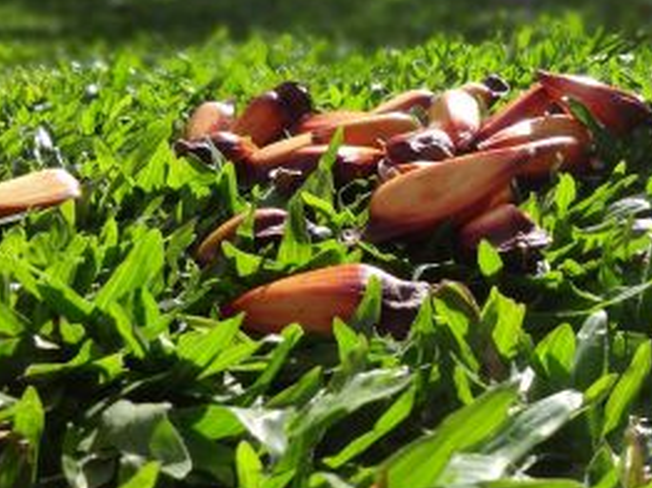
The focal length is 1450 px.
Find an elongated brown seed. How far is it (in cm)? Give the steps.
Position in the image: (322, 300)
Endpoints: (225, 312), (426, 287)
Size in pixels = sqrt((426 - 225)^2 + (312 - 287)^2) = 203 px
Actual size: about 4.9 cm
Distance from the camera = focal length * actual size / size in pixels = 1450 * 4.9 / 203 = 35.0 cm
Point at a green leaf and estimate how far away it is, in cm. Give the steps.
Position in the image: (449, 441)
Endpoints: (389, 486), (513, 394)
Size in pixels = sqrt((513 - 389)^2 + (486 - 394)^2) = 154 px
Actual size: about 3.7 cm
Distance from the camera = focal length * actual size / size in pixels = 1450 * 3.7 / 154 = 34.8 cm
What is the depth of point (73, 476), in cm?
34.3
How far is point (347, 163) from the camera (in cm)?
36.6
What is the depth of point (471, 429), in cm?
34.4
